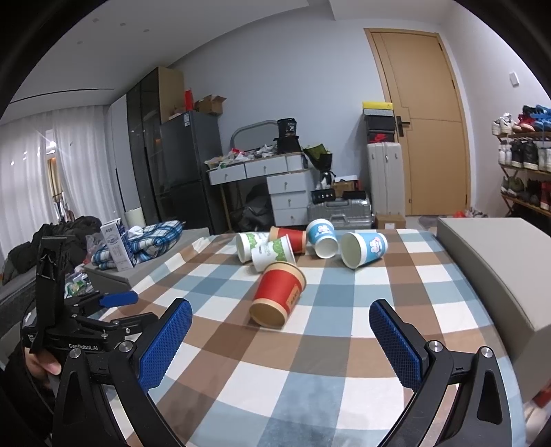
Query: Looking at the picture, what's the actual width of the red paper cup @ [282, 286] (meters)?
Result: around 0.057 m
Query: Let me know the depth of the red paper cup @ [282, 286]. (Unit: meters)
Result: around 0.287 m
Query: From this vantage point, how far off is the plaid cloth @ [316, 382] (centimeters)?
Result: around 18.6 cm
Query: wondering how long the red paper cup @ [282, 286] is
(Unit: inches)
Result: around 4.0 in
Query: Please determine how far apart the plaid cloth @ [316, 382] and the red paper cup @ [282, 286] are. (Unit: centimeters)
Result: around 13.9 cm
